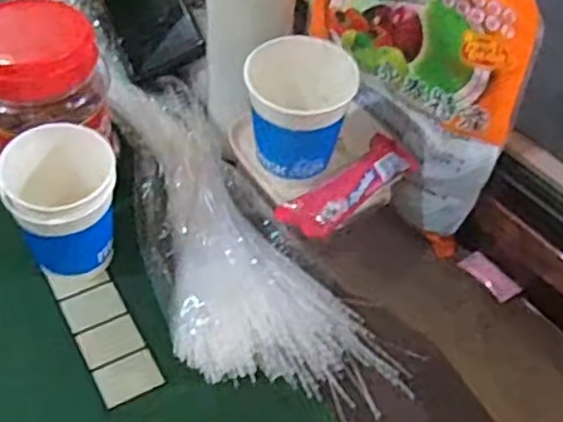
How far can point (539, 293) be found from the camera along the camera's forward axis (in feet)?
1.702

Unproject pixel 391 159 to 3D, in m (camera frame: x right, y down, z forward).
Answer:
(0.077, -0.036, 0.493)

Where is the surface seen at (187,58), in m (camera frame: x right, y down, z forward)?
(-0.087, -0.142, 0.657)

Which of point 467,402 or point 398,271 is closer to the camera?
point 467,402

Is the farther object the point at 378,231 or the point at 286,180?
the point at 378,231

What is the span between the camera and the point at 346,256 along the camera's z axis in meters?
0.535

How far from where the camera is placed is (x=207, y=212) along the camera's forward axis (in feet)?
1.614

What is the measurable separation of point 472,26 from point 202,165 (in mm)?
207

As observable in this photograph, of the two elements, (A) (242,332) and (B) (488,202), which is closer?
(A) (242,332)

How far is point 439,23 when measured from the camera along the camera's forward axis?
436 millimetres

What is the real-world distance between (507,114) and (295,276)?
173mm

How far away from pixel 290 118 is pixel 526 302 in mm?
237

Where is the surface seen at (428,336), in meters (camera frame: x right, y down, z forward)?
(0.104, 0.089, 0.499)

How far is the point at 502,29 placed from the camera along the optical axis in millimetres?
405

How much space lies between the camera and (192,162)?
51.1cm

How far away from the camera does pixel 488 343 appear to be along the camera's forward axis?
498 millimetres

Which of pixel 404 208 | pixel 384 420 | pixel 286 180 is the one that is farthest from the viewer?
pixel 404 208

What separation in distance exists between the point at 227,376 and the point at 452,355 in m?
0.160

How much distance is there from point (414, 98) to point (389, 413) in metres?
0.210

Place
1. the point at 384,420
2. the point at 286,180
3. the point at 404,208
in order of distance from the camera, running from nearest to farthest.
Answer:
1. the point at 384,420
2. the point at 286,180
3. the point at 404,208

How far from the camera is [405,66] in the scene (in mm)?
475

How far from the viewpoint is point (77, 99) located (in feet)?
1.625

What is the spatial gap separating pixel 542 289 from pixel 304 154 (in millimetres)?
203
